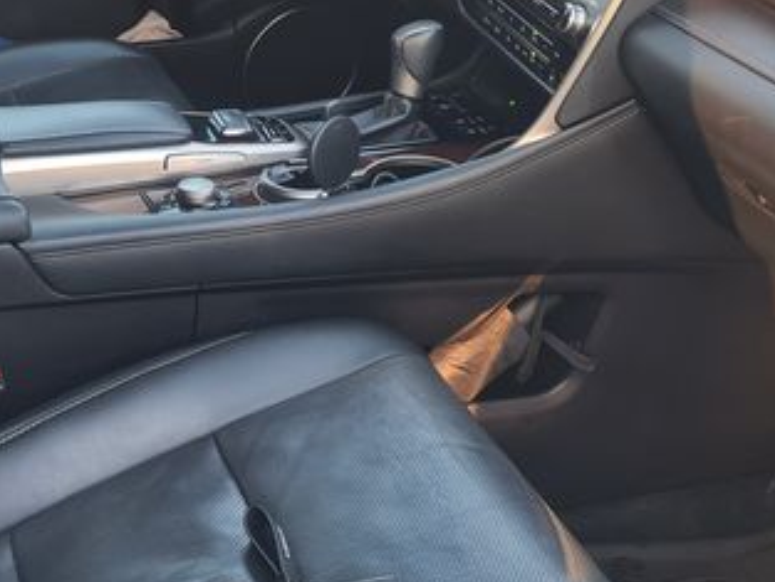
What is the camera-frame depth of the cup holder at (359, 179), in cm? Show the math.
Edge pixels: (253, 189), (454, 165)
Physical span across the line of sight ≈ 17.7 cm
Span in pixels = sqrt((454 - 253)^2 + (189 - 165)^2) = 202 px
Focal length ≈ 1490 px
Distance = focal length * physical span / span in pixels = 1490 * 17.7 / 202 = 130.6 cm
